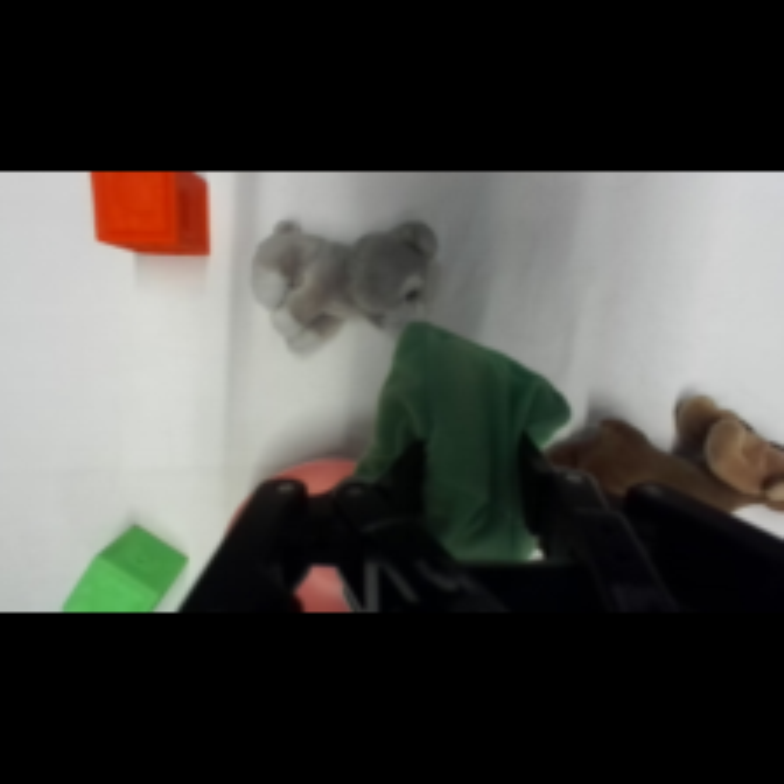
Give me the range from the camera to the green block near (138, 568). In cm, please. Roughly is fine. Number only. 33
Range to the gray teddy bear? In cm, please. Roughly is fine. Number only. 28
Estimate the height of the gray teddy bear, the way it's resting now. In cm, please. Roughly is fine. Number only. 7
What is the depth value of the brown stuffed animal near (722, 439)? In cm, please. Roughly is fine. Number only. 29
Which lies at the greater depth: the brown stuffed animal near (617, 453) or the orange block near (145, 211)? brown stuffed animal
